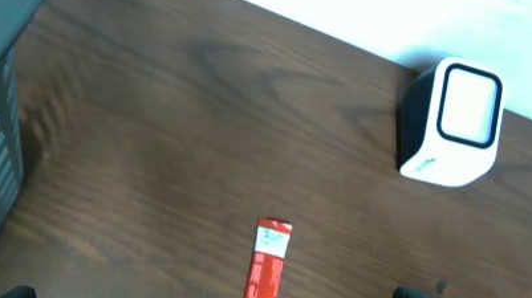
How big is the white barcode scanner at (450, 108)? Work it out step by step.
Physical size ≈ 14.1 cm
Edge pixels: (440, 185), (458, 59)
Size in the image = √((458 - 440)² + (185 - 59)²) = 127 px
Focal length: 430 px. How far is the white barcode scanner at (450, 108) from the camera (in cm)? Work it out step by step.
Distance = focal length × physical size / size in the image = 430 × 14.1 / 127 = 47.7 cm
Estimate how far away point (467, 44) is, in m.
0.507
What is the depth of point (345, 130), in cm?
50.3
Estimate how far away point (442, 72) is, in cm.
45.6
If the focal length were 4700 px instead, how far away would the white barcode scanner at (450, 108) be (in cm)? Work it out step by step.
Distance = focal length × physical size / size in the image = 4700 × 14.1 / 127 = 521.8 cm
